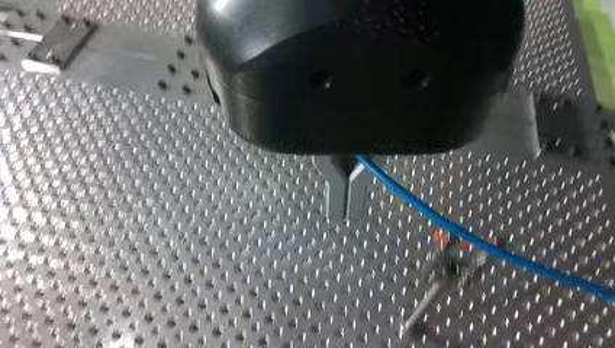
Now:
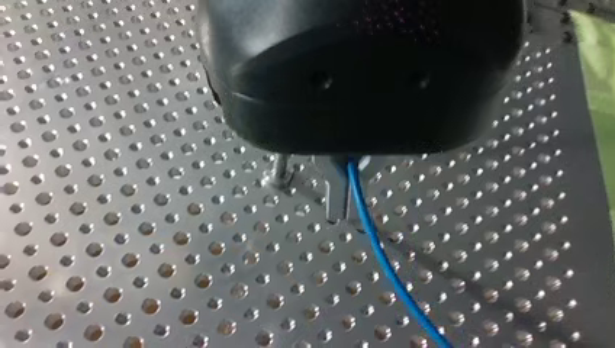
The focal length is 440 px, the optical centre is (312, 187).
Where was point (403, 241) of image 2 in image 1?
out of view
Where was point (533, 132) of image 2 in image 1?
[595, 262]
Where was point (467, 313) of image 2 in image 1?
out of view
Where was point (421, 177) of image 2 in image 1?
[515, 316]
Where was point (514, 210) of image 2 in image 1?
[590, 337]
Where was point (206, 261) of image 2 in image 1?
out of view
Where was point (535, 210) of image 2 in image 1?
[607, 334]
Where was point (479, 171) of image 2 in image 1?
[559, 305]
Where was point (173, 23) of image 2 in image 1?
[305, 203]
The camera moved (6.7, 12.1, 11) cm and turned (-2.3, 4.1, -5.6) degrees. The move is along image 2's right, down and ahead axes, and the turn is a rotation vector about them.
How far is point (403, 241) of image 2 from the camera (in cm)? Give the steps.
In image 1: out of view, so can't triangulate
Depth ≈ 27.0 cm
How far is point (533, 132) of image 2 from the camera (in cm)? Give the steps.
In image 1: (595, 262)
Lens distortion: small
Without the rotation = (595, 262) rotated by (2.3, -4.1, 5.6) degrees = (543, 266)
Parallax in y = 266 − 132 = 134 px
Pixels from centre = 266 − 187 = 79 px
Depth = (focal length × move down − pixels from centre × move ahead) ÷ parallax = (440 × 12.1 − 79 × 11) ÷ 134 = (5324 − 869) ÷ 134 = 4455 ÷ 134 = 33.2 cm
